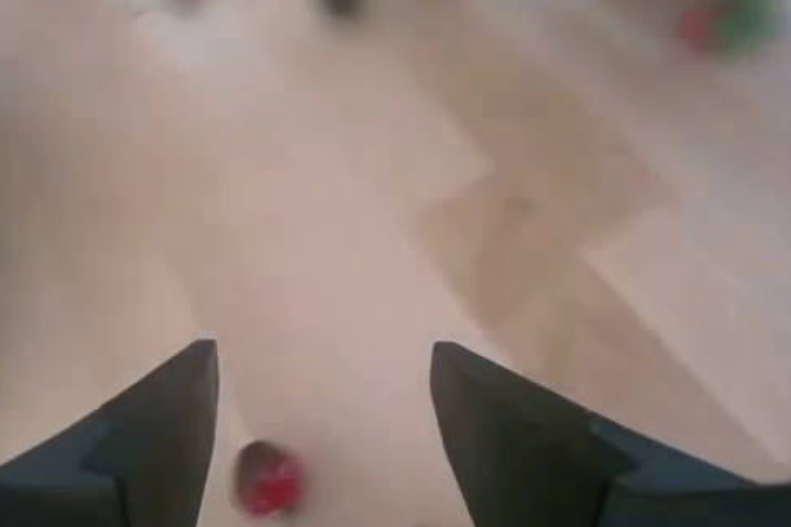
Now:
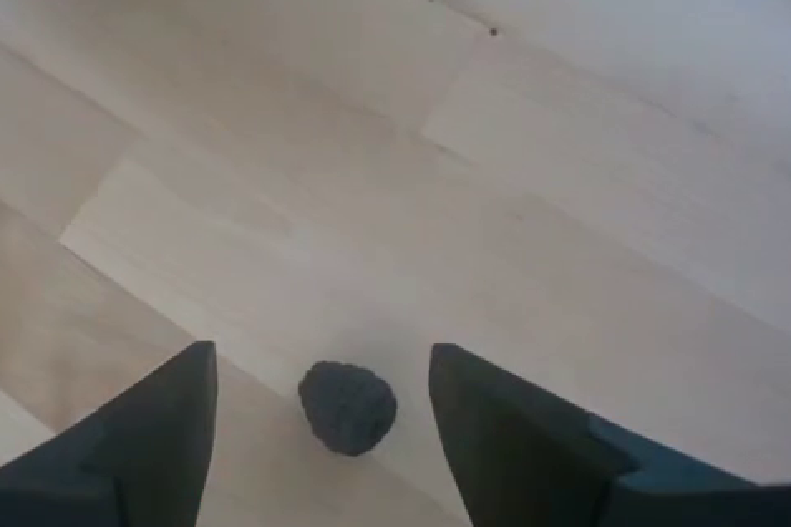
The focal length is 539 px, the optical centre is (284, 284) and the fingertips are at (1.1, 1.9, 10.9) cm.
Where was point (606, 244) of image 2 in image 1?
out of view
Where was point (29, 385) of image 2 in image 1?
[519, 347]
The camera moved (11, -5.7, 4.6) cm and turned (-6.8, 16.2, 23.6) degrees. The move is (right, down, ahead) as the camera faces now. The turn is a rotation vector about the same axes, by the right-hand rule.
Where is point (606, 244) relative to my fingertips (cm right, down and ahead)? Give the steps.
Same point in image 1: out of view, so can't triangulate
Depth by eye ≈ 16.2 cm
Right of the camera = (x − centre x) × depth / focal length = (606 − 284) × 16.2 / 539 = 9.7 cm
Down from the camera = (y − centre y) × depth / focal length = (244 − 284) × 16.2 / 539 = -1.2 cm
Offset = (right, down, depth) − fingertips = (9.7, -1.2, 16.2) − (1.1, 1.9, 10.9) = (8.6, -3.1, 5.3) cm
Between the fingers? no
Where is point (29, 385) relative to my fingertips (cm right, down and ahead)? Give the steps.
Same point in image 1: (519, 347)
Lens distortion: small
With the camera's turn undone = (519, 347) rotated by (6.8, -16.2, -23.6) degrees = (350, 220)
Shift in x = 350 − 29 = 321 px
Pixels from centre = 350 − 284 = 66 px
Depth = (focal length × move right − pixels from centre × move ahead) / shift = (539 × 11 − 66 × 4.6) / 321 = (5929 − 303.6) / 321 = 5625.4 / 321 = 17.5 cm
Right of the camera = (x − centre x) × depth / focal length = (29 − 284) × 17.5 / 539 = -8.3 cm
Down from the camera = (y − centre y) × depth / focal length = (385 − 284) × 17.5 / 539 = 3.3 cm
Offset = (right, down, depth) − fingertips = (-8.3, 3.3, 17.5) − (1.1, 1.9, 10.9) = (-9.4, 1.4, 6.6) cm
Between the fingers? no
